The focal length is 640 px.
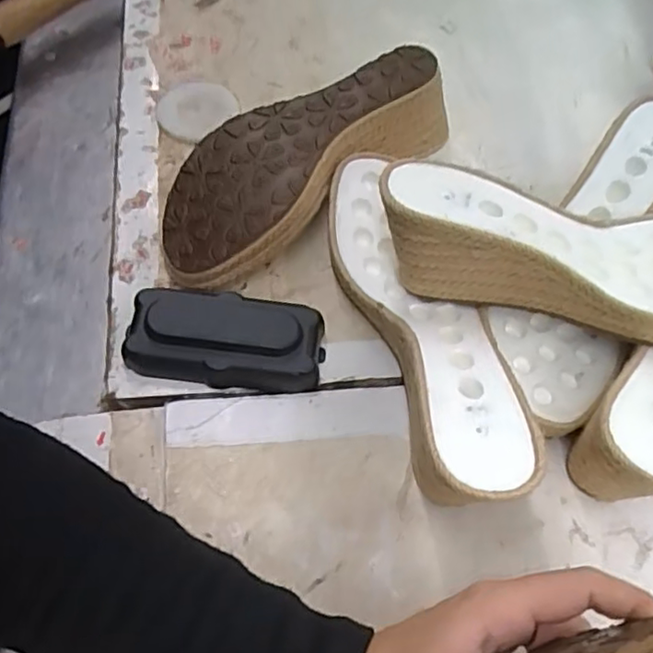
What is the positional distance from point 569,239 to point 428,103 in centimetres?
14.4

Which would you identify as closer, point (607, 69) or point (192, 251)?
point (192, 251)

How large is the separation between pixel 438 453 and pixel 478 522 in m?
0.076

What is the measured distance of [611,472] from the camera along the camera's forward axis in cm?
29.3

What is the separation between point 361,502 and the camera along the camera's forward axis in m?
0.327

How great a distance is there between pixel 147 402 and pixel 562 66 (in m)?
0.409

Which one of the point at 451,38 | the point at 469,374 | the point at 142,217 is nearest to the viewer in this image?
the point at 469,374

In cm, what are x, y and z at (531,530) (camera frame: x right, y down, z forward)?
(10.5, 10.5, 33.2)

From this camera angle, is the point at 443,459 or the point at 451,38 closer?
the point at 443,459

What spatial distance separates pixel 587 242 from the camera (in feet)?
1.119

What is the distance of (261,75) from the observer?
0.482 meters

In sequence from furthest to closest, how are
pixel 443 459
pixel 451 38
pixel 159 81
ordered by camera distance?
pixel 451 38
pixel 159 81
pixel 443 459

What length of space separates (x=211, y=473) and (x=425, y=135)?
0.863 ft

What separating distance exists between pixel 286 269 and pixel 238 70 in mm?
182

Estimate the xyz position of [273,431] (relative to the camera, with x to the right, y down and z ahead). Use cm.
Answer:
(-3.0, 5.7, 34.3)

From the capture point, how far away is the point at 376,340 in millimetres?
376

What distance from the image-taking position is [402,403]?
36.0 centimetres

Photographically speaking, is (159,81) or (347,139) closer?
(347,139)

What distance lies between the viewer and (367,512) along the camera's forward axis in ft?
1.068

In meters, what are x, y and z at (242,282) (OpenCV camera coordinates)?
(-0.052, -0.027, 0.390)

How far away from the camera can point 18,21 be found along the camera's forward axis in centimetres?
46.2

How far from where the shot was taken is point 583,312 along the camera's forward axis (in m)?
0.333

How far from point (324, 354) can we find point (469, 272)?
96 millimetres
